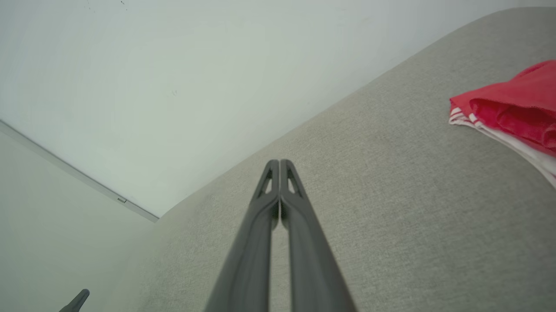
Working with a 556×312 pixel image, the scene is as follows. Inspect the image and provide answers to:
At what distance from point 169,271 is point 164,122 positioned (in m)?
0.509

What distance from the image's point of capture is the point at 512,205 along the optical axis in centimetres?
15.6

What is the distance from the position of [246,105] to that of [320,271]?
655 millimetres

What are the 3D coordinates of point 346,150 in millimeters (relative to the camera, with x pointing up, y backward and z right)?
(4, -316, 104)

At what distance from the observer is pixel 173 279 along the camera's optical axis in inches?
14.82

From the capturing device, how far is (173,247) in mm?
473

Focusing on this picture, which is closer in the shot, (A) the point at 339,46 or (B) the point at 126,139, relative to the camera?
(A) the point at 339,46

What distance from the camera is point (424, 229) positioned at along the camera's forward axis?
0.184 m

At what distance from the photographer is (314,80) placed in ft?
2.003

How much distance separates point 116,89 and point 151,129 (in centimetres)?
16.6

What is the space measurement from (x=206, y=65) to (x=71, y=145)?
28.45 inches

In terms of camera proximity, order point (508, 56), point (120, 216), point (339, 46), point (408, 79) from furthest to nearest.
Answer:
point (120, 216), point (339, 46), point (408, 79), point (508, 56)

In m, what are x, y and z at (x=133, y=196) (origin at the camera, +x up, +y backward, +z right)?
(-0.209, -1.000, -0.685)

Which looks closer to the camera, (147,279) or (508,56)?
(508,56)

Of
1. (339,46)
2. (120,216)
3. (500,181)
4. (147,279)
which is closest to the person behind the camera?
(500,181)

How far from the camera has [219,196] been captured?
50.1 centimetres

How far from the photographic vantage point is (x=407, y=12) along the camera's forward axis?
1.642ft

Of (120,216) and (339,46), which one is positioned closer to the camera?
(339,46)

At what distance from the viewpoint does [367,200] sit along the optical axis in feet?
0.778

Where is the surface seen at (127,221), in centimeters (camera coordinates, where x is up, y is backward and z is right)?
(-33.4, -102.1, -73.5)

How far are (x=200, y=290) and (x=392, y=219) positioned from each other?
0.287 metres

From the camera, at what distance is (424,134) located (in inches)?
9.77

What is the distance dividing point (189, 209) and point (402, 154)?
527 mm
